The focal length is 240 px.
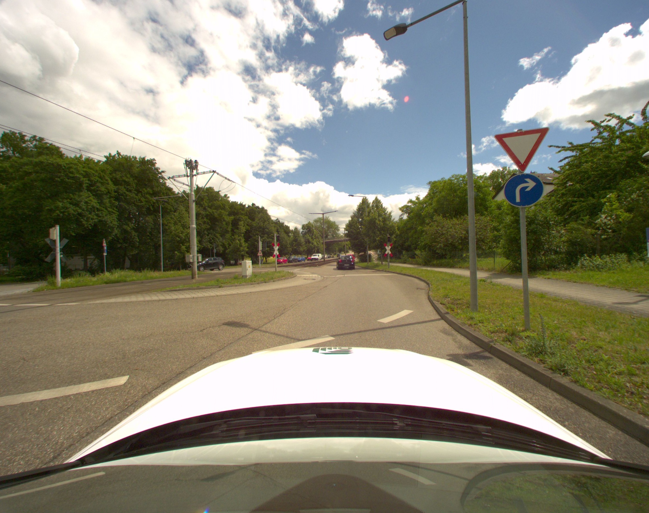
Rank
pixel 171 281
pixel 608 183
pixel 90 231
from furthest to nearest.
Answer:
pixel 90 231
pixel 608 183
pixel 171 281

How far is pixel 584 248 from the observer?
40.2 feet

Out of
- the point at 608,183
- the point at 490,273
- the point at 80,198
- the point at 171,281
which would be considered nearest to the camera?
the point at 490,273

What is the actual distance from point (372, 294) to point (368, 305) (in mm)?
2174

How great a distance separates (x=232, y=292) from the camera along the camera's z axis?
9787mm

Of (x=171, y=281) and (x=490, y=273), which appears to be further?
(x=171, y=281)

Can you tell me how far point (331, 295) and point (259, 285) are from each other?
171 inches

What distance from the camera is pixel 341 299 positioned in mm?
8252

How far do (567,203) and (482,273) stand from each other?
12864mm

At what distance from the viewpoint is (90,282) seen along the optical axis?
556 inches

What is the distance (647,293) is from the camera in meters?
6.86

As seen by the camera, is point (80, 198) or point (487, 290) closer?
point (487, 290)

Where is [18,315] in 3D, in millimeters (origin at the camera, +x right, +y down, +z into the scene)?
(-8171, 1562, 6383)

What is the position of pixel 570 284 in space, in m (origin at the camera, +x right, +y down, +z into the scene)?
(8.70, 1.06, 8.75)

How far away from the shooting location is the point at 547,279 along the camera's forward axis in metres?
10.5

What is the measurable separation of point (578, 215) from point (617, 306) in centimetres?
1777

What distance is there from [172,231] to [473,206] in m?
34.8

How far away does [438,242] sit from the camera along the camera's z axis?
73.5ft

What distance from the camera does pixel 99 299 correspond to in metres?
8.52

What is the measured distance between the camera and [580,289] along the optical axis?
787 centimetres

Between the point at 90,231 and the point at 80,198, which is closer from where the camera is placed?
the point at 80,198

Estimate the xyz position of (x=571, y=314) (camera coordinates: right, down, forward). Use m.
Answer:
(5.07, 1.22, 5.07)

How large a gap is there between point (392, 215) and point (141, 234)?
3344 centimetres
